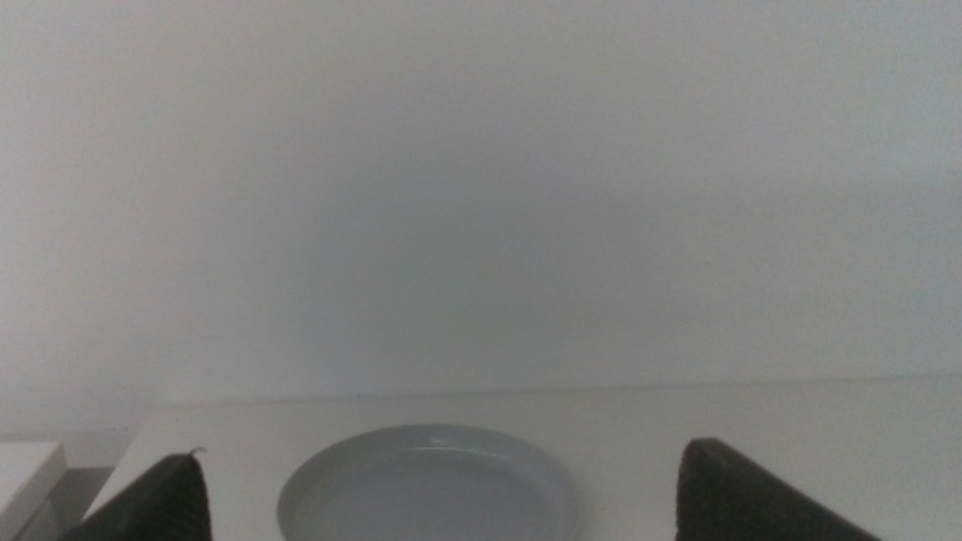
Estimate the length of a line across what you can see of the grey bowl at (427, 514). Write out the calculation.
Real size ≈ 18.0 cm
Edge pixels: (277, 518), (580, 518)
Apparent size = 580 - 277 = 303 px
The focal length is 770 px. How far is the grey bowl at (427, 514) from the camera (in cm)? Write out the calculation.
Distance from the camera = focal length × real size / apparent size = 770 × 18.0 / 303 = 45.7 cm
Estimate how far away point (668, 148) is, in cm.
59.5
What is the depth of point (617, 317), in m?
0.640
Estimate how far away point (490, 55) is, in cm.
56.7
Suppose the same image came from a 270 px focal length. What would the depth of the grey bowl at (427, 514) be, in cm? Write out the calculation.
Distance from the camera = focal length × real size / apparent size = 270 × 18.0 / 303 = 16.0 cm
